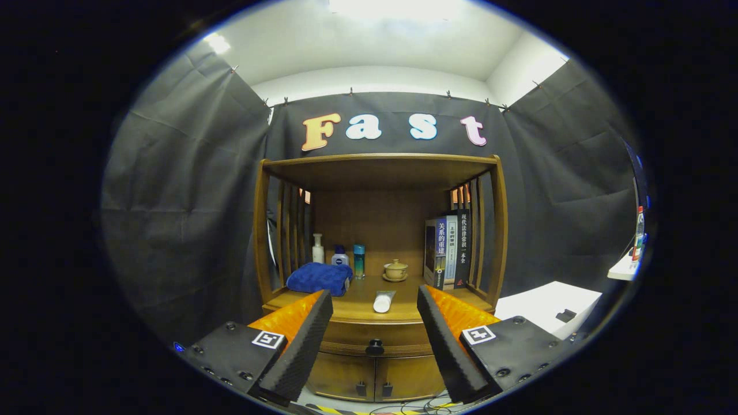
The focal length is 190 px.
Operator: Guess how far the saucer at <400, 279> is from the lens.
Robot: Roughly 61.8 cm.
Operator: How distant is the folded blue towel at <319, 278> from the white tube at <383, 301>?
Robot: The distance is about 21.2 cm.
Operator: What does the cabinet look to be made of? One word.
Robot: Wood
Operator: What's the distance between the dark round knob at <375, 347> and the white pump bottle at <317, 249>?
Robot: I get 47.7 cm.
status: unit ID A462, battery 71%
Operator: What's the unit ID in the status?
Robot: The unit ID is A462.
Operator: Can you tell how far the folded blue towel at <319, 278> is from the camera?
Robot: 50.3 cm, roughly.
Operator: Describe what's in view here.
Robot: A two-jawed gripper faces an open cabinet holding a blue towel, bottles, a lidded cup on a saucer, a white object and some books, with dark cloth hung around it.
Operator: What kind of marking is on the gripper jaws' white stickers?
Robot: black-and-white square tag pattern
